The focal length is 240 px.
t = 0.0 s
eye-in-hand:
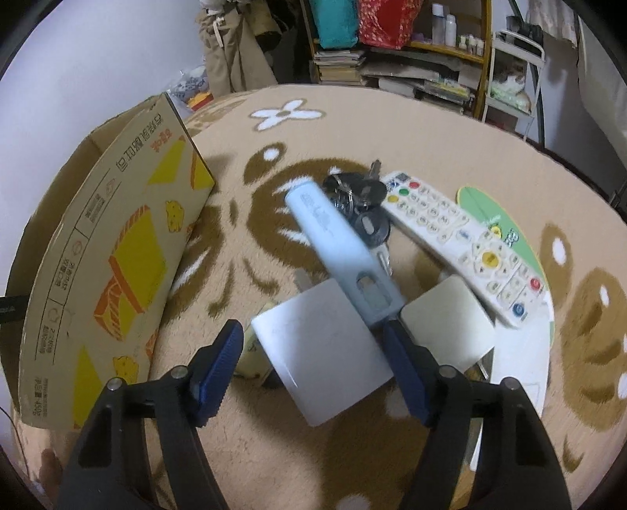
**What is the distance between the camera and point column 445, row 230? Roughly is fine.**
The depth of point column 445, row 230 is 14 cm.

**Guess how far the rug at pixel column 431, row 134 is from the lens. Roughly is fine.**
Along the camera's viewing axis, the rug at pixel column 431, row 134 is 22 cm out.

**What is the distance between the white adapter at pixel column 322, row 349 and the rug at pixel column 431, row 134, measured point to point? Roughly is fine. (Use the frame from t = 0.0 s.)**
Measured in 3D, the distance from the white adapter at pixel column 322, row 349 to the rug at pixel column 431, row 134 is 25 cm.

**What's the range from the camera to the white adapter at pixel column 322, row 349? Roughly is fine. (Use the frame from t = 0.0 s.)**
The estimated depth of the white adapter at pixel column 322, row 349 from the camera is 11 cm.

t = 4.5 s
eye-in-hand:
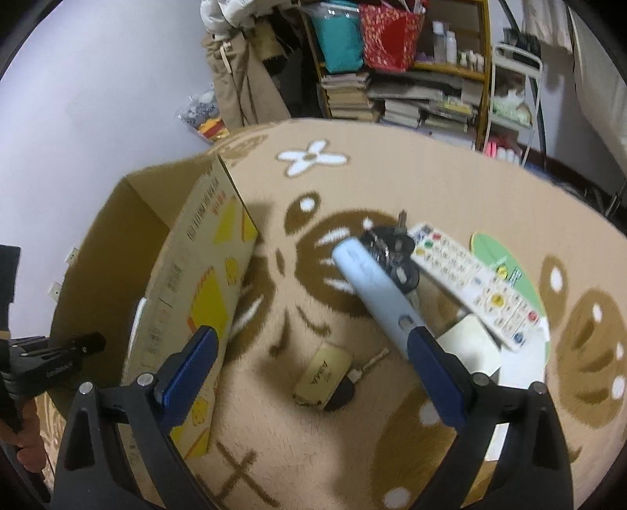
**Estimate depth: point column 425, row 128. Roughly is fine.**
The camera sees point column 425, row 128 at a depth of 83 cm.

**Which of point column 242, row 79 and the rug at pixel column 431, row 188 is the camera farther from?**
Given point column 242, row 79 and the rug at pixel column 431, row 188, the farther one from the lens is point column 242, row 79.

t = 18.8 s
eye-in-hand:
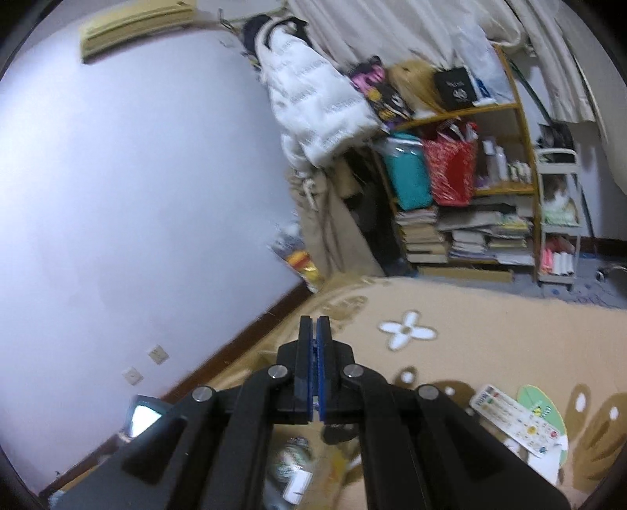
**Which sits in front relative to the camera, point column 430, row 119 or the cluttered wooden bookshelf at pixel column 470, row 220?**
Between point column 430, row 119 and the cluttered wooden bookshelf at pixel column 470, row 220, the one more in the foreground is point column 430, row 119.

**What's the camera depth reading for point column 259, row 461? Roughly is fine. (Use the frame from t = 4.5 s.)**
Along the camera's viewing axis, point column 259, row 461 is 14 cm out.

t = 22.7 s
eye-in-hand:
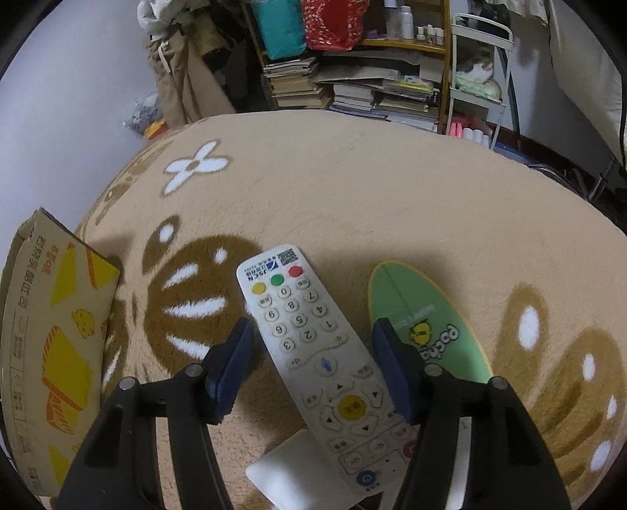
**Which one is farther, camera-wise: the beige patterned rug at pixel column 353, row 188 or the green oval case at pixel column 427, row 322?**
Between the green oval case at pixel column 427, row 322 and the beige patterned rug at pixel column 353, row 188, the one that lies farther from the camera is the beige patterned rug.

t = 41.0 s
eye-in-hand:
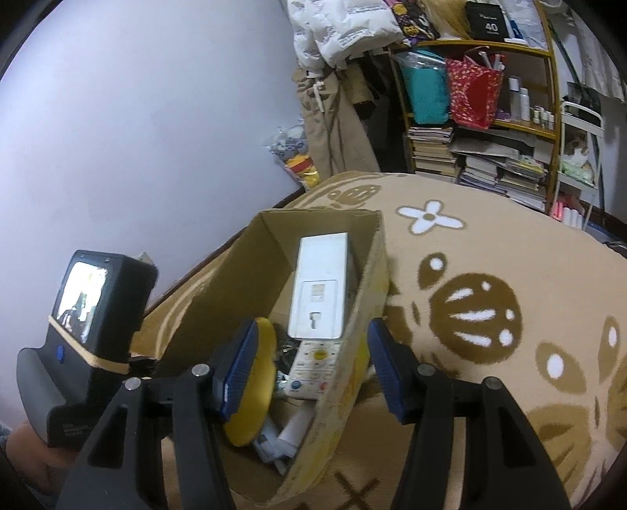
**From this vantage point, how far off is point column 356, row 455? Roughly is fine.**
Relative to the camera, point column 356, row 455 sits at a depth of 16 cm.

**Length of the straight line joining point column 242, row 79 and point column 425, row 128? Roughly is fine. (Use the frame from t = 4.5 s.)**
Point column 242, row 79 and point column 425, row 128 sit about 81 cm from each other.

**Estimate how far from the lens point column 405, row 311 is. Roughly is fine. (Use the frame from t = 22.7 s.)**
Along the camera's viewing axis, point column 405, row 311 is 12 cm out.

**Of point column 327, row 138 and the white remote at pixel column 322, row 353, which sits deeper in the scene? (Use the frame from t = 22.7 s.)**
Of point column 327, row 138 and the white remote at pixel column 322, row 353, the one sitting further away is point column 327, row 138.

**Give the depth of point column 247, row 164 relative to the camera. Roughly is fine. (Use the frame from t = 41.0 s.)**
The estimated depth of point column 247, row 164 from the camera is 114 cm.

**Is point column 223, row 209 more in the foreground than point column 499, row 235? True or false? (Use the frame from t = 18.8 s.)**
false

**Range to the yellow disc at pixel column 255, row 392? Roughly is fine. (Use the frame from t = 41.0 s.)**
The yellow disc at pixel column 255, row 392 has a depth from the camera of 19 cm.

